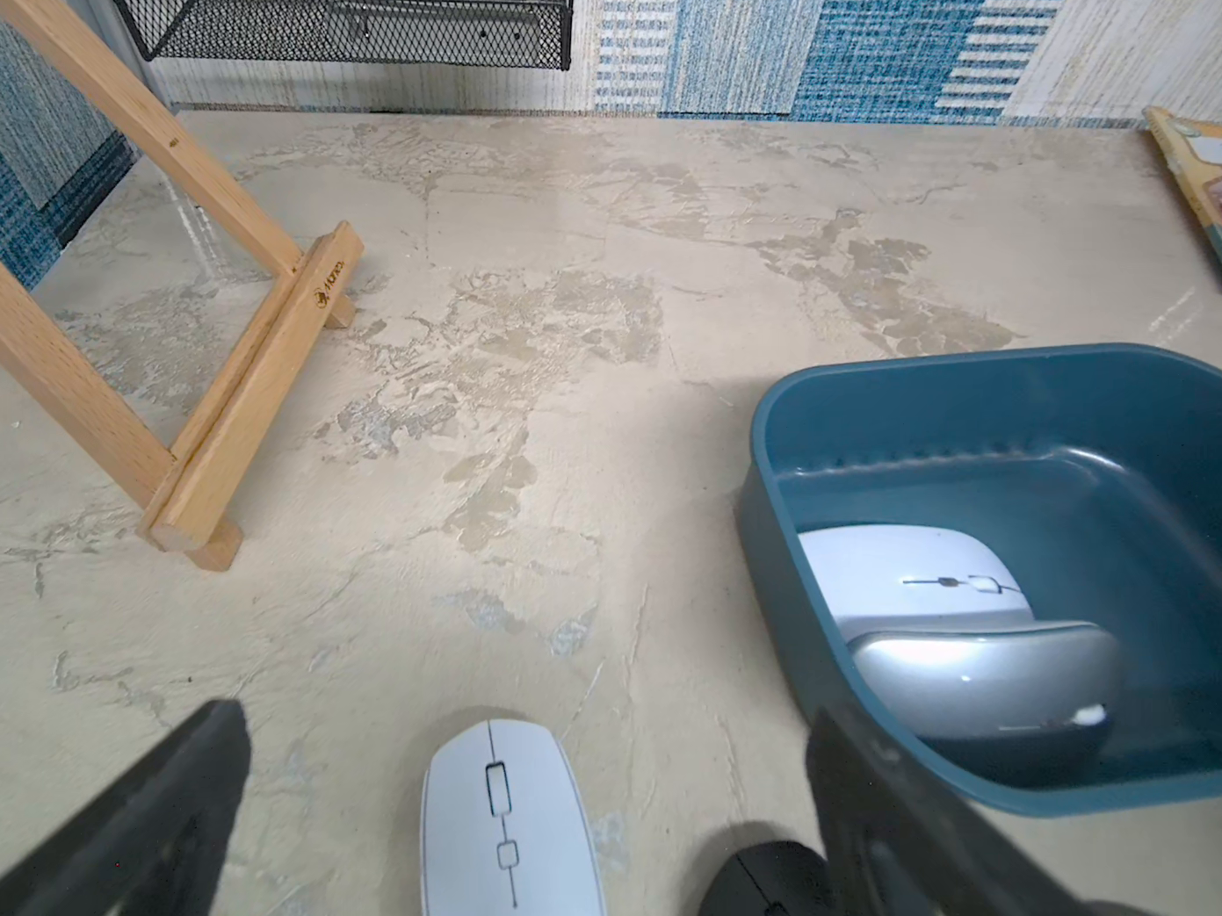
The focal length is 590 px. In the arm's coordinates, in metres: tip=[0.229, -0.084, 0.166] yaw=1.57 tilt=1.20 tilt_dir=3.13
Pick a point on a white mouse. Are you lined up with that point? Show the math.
White mouse: pixel (506, 840)
Going straight down, the gripper lands at: (523, 842)
Gap right in the image ≈ -0.005 m
Gap up in the image ≈ 0.000 m
Image right, in the arm's axes = (cos(yaw), sin(yaw)) = (cos(1.57), sin(1.57)) = (0.001, 1.000)
Image up, in the arm's axes = (-sin(yaw), cos(yaw)) = (-1.000, 0.001)
Move = gap right × image right + gap up × image up = -0.005 × (0.001, 1.000) + 0.000 × (-1.000, 0.001) = (0.000, -0.005) m
New position = tip + move = (0.229, -0.084) + (0.000, -0.005) = (0.229, -0.089) m
Length of the move = √(0.000² + (-0.005)²) = 0.005 m
Lined up (within 0.02 m)? 0.005 < 0.02, so yes
